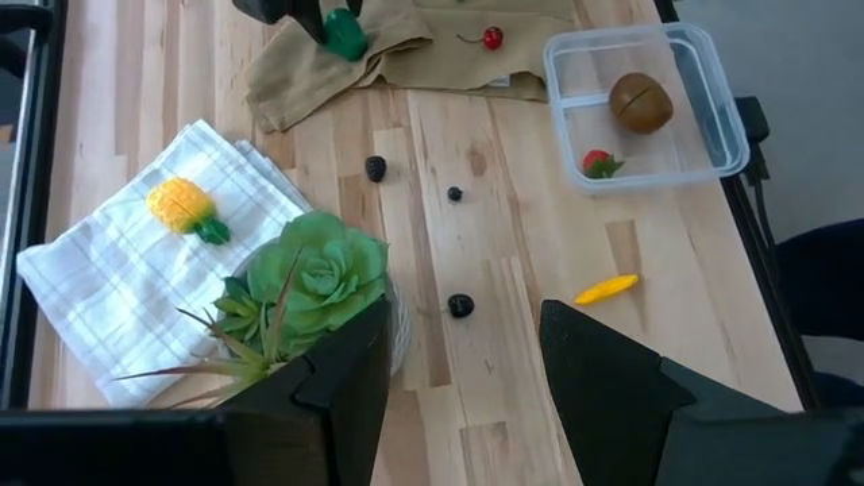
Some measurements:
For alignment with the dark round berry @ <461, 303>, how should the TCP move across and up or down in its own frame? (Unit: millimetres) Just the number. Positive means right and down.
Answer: 14, 139
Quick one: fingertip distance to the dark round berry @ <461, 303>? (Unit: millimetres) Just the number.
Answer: 313
